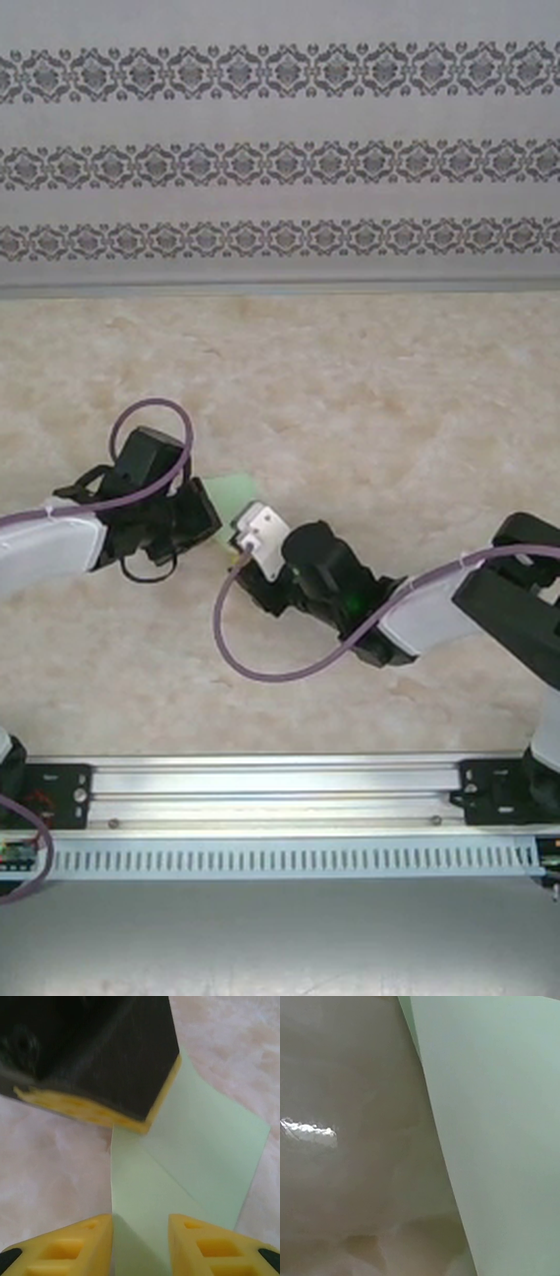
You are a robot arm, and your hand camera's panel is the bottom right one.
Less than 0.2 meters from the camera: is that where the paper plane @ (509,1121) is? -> Yes.
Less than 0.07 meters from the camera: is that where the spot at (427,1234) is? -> No.
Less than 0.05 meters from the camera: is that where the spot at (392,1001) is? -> No.
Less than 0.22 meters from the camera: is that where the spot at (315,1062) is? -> Yes.
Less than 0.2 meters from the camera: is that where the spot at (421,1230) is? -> Yes.
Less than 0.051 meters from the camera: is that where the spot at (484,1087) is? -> No.
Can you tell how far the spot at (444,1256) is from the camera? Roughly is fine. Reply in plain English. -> That's 0.13 meters.
